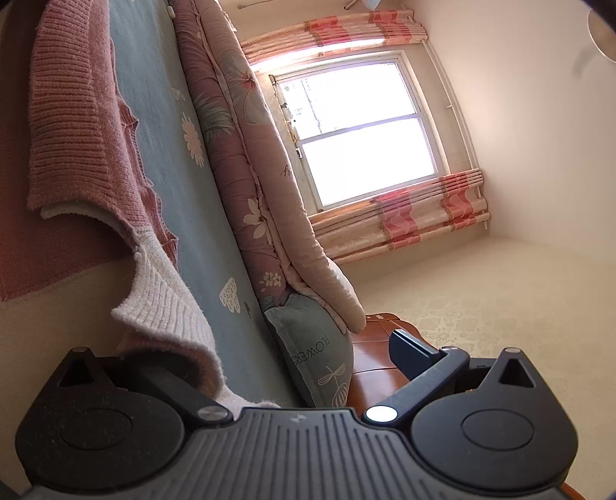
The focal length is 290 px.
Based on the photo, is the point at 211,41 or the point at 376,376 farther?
the point at 376,376

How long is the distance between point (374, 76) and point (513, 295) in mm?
2329

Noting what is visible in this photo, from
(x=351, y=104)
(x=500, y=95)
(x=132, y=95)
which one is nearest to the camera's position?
(x=132, y=95)

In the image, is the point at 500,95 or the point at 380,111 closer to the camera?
the point at 500,95

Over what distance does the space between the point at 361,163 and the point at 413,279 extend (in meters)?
1.15

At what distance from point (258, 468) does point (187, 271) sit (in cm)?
38.4

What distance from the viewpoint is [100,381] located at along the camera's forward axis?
5.8 centimetres

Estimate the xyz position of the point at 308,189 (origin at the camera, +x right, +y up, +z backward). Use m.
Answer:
(0.010, 0.530, -2.477)

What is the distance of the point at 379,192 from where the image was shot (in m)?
2.55

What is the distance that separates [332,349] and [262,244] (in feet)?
1.20

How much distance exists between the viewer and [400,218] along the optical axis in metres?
2.48

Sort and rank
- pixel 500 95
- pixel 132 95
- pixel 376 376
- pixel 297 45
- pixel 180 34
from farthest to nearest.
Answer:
pixel 297 45 → pixel 500 95 → pixel 376 376 → pixel 180 34 → pixel 132 95

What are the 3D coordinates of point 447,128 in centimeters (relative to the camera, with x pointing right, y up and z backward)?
(141.6, 124.3, -248.1)

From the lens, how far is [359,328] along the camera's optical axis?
3.044ft

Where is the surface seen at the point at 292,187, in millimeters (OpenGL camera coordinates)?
(-48, 189, -858)

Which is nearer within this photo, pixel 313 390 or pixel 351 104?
pixel 313 390

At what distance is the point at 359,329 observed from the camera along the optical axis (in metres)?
0.93

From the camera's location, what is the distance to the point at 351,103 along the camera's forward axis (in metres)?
2.48

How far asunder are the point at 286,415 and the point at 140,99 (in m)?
0.50

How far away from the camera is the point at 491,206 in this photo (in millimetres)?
2471

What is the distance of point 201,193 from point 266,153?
0.30m

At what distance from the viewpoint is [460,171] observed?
2557 mm

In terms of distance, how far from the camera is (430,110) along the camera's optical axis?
2448mm
